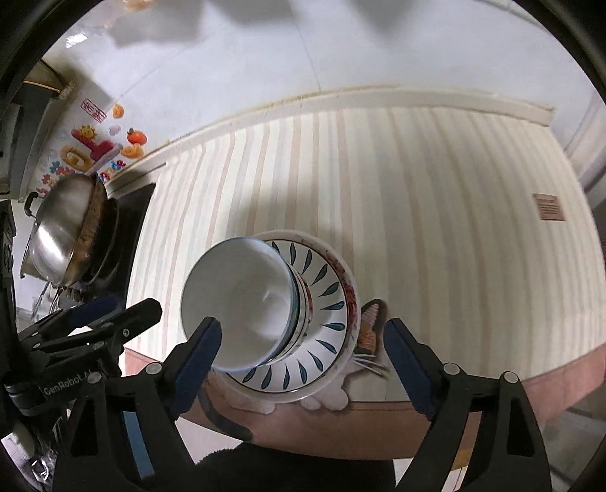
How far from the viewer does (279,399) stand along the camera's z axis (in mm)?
222

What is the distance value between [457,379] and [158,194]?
1.970ft

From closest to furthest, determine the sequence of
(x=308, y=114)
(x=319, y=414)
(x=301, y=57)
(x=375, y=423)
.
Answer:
1. (x=375, y=423)
2. (x=319, y=414)
3. (x=301, y=57)
4. (x=308, y=114)

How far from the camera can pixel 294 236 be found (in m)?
0.281

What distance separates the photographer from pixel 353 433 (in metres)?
0.224

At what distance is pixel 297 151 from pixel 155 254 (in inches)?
13.39

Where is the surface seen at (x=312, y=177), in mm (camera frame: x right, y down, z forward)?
(16, -121, 346)

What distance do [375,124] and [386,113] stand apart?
0.123 ft

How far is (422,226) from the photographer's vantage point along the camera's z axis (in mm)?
277

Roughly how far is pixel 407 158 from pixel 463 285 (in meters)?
0.202

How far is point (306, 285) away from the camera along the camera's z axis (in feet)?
0.872

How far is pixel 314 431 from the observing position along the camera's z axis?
0.237 meters

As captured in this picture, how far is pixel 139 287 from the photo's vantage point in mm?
400

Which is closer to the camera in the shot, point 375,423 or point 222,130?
point 375,423

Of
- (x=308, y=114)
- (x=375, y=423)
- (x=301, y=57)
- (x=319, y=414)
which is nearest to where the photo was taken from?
(x=375, y=423)

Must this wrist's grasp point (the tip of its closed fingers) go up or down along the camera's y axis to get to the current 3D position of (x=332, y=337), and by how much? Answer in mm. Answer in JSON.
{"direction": "down", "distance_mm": 50}

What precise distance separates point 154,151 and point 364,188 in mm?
526

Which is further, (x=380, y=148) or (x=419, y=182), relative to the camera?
(x=380, y=148)

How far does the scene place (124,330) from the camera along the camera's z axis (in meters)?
0.107

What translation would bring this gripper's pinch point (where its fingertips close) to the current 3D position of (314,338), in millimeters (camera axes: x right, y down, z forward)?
(12, 55, 122)

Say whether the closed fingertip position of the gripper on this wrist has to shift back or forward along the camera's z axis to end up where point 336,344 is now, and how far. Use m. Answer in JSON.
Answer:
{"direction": "forward", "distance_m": 0.103}

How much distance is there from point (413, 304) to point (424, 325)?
3.0 cm

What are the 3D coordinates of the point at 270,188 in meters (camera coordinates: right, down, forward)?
(-0.052, -0.109, 0.365)

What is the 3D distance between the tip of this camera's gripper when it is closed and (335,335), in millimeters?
122

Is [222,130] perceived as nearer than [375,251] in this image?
No

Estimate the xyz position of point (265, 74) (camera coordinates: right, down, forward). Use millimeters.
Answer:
(-63, -312, 311)

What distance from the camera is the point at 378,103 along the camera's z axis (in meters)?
0.345
